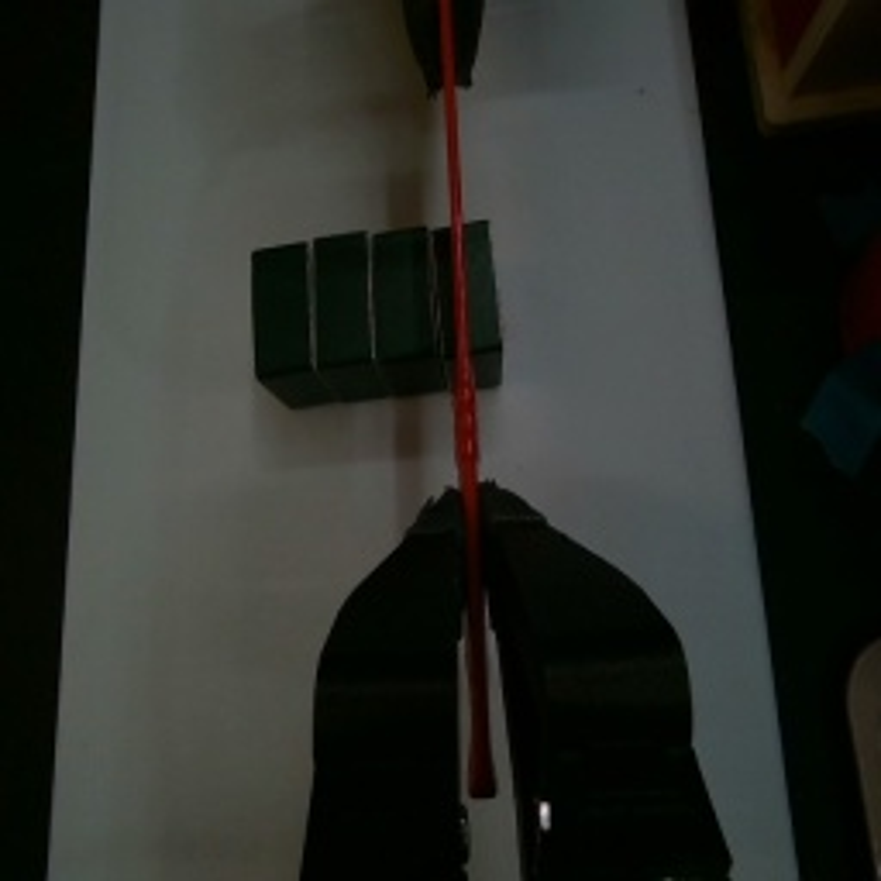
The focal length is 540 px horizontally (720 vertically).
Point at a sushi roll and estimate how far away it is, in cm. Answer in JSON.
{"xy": [359, 311], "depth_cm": 18.6}
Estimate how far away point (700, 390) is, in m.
0.21
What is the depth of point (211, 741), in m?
0.20
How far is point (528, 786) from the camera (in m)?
0.10
